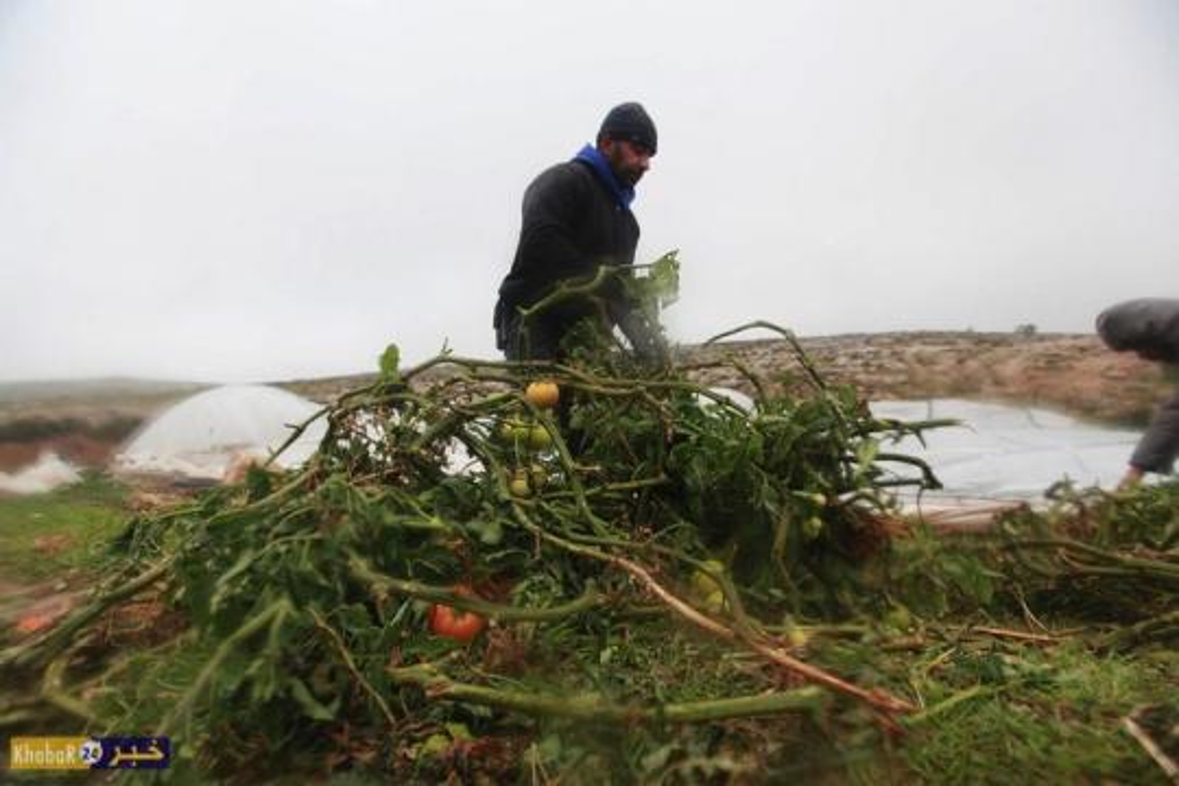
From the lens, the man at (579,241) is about three hundred three centimetres away.
